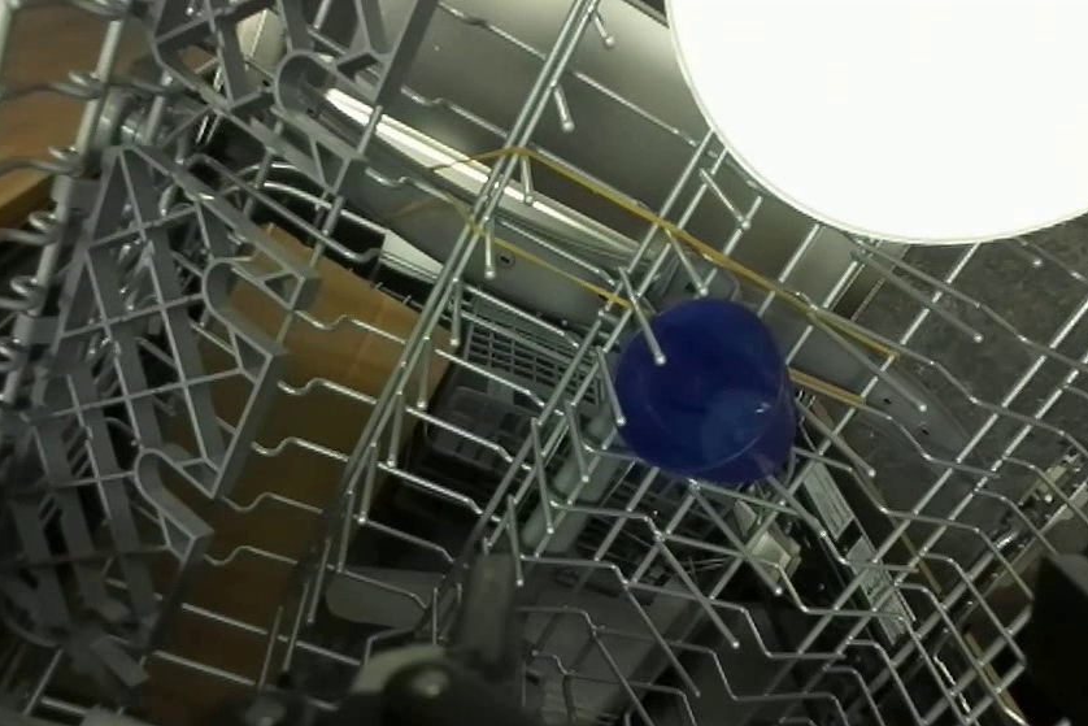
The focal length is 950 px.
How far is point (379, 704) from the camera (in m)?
0.113
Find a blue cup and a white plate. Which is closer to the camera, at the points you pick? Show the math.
Blue cup: at (708, 407), depth: about 40.8 cm
White plate: at (944, 121), depth: about 31.2 cm
Comparison: 31.2 < 40.8
Closer: white plate
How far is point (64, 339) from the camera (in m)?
0.331
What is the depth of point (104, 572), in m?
0.354
